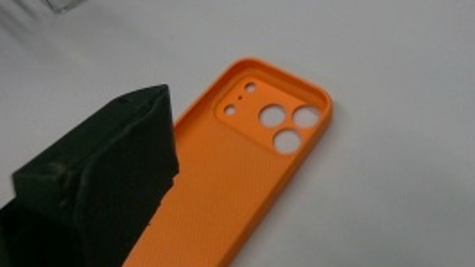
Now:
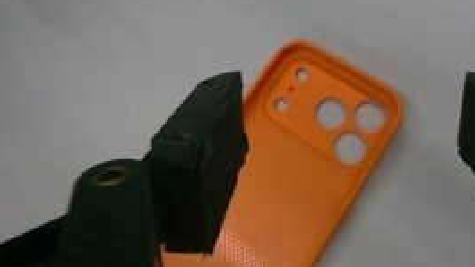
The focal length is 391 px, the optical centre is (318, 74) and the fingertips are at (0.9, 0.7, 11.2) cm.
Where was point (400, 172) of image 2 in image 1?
[331, 159]
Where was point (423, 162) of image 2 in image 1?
[351, 151]
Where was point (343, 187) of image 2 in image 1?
[277, 172]
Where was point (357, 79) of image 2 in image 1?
[296, 87]
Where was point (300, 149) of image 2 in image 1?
[242, 143]
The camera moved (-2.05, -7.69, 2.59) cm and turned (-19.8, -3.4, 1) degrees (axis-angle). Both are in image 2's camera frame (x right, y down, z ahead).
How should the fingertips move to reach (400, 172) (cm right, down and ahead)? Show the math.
Same point in image 1: (331, 159)
Lens distortion: small
Without the rotation = (331, 159) rotated by (19.8, 3.4, -1) degrees = (354, 22)
Disparity in y = 22 − 172 = -150 px
Pixels from centre = 22 − 74 = -52 px
Depth = (focal length × move down − pixels from centre × move ahead) ÷ disparity = (391 × (-7.69) − (-52) × 2.59) ÷ (-150) = (-3006.79 − (-134.68)) ÷ (-150) = -2872.11 ÷ (-150) = 19.1 cm
Right of the camera = (x − centre x) × depth ÷ focal length = (400 − 318) × 19.1 ÷ 391 = 4.0 cm
Down from the camera = (y − centre y) × depth ÷ focal length = (172 − 74) × 19.1 ÷ 391 = 4.8 cm
From the fingertips = (right, down, depth) − fingertips = (4.0, 4.8, 19.1) − (0.9, 0.7, 11.2) = (3.1, 4.1, 7.9) cm
Between the fingers? no
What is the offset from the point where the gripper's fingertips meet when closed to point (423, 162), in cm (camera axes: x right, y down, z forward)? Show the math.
Same point in image 1: (351, 151)
Lens distortion: small
Without the rotation = (351, 151) rotated by (19.8, 3.4, -1) degrees = (375, 14)
Disparity in y = 14 − 162 = -148 px
Pixels from centre = 14 − 74 = -60 px
Depth = (focal length × move down − pixels from centre × move ahead) ÷ disparity = (391 × (-7.69) − (-60) × 2.59) ÷ (-148) = (-3006.79 − (-155.4)) ÷ (-148) = -2851.39 ÷ (-148) = 19.3 cm
Right of the camera = (x − centre x) × depth ÷ focal length = (423 − 318) × 19.3 ÷ 391 = 5.2 cm
Down from the camera = (y − centre y) × depth ÷ focal length = (162 − 74) × 19.3 ÷ 391 = 4.3 cm
From the fingertips = (right, down, depth) − fingertips = (5.2, 4.3, 19.3) − (0.9, 0.7, 11.2) = (4.3, 3.6, 8.1) cm
Between the fingers? no
